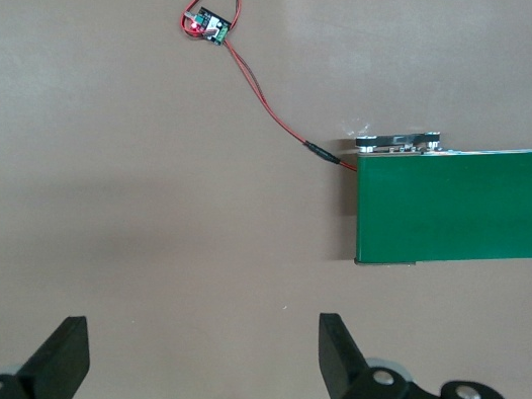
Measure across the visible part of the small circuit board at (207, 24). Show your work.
Real size: about 5.1 cm
Edge pixels: (194, 17), (226, 35)
Size in the image = sqrt((226 - 194)^2 + (35 - 17)^2) = 37 px
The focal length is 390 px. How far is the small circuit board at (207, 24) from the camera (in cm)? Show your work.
Depth = focal length * real size / size in the image = 390 * 5.1 / 37 = 53.8 cm
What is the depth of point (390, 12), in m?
0.550
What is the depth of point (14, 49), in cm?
57.6
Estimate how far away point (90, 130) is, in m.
0.594
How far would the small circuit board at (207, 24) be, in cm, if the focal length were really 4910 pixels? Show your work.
Depth = focal length * real size / size in the image = 4910 * 5.1 / 37 = 676.8 cm
